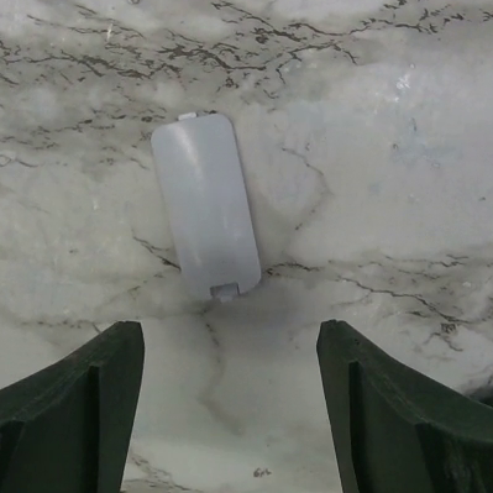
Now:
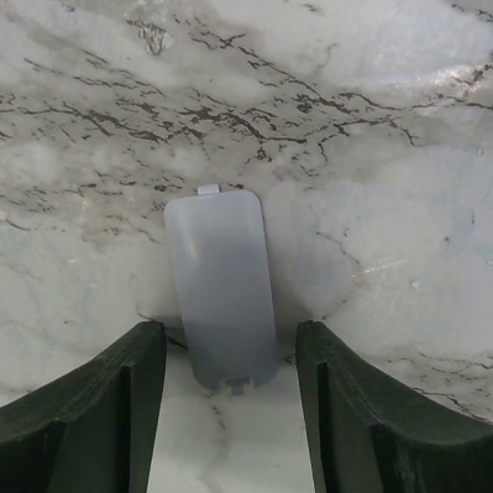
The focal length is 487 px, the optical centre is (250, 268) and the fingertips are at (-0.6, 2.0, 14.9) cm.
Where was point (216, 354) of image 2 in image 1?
[205, 267]
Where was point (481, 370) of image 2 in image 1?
[442, 268]
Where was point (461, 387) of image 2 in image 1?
[427, 286]
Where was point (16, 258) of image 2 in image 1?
[25, 194]
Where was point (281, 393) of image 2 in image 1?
[267, 305]
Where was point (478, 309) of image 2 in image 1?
[431, 209]
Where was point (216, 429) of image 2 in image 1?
[210, 346]
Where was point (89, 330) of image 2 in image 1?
[91, 257]
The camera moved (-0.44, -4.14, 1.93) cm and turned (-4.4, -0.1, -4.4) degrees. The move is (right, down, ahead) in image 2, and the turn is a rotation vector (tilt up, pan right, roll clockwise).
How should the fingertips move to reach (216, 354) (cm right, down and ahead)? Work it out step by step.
Match in image 1: (205, 267)
Lens distortion: small
Corrected for the turn = (205, 267) rotated by (4.4, 0.1, 4.4) degrees = (207, 226)
Shift in y = 226 - 354 = -128 px
Pixels from centre = 226 - 268 = -42 px
Depth = (focal length · move down - pixels from centre · move ahead) / shift = (487 · (-4.14) - (-42) · 1.93) / (-128) = (-2016.18 - (-81.06)) / (-128) = -1935.12 / (-128) = 15.1 cm
Right of the camera = (x - centre x) · depth / focal length = (216 - 250) · 15.1 / 487 = -1.1 cm
Down from the camera = (y - centre y) · depth / focal length = (354 - 268) · 15.1 / 487 = 2.7 cm
Offset = (right, down, depth) - fingertips = (-1.1, 2.7, 15.1) - (-0.6, 2.0, 14.9) = (-0.5, 0.7, 0.2) cm
Between the fingers? yes
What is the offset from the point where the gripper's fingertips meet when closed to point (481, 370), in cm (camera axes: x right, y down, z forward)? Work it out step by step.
Match in image 1: (442, 268)
Lens distortion: small
Corrected for the turn = (442, 268) rotated by (4.4, 0.1, 4.4) degrees = (444, 245)
Shift in y = 245 - 370 = -125 px
Pixels from centre = 245 - 268 = -23 px
Depth = (focal length · move down - pixels from centre · move ahead) / shift = (487 · (-4.14) - (-23) · 1.93) / (-125) = (-2016.18 - (-44.39)) / (-125) = -1971.79 / (-125) = 15.8 cm
Right of the camera = (x - centre x) · depth / focal length = (481 - 250) · 15.8 / 487 = 7.5 cm
Down from the camera = (y - centre y) · depth / focal length = (370 - 268) · 15.8 / 487 = 3.3 cm
Offset = (right, down, depth) - fingertips = (7.5, 3.3, 15.8) - (-0.6, 2.0, 14.9) = (8.1, 1.3, 0.9) cm
Between the fingers? no
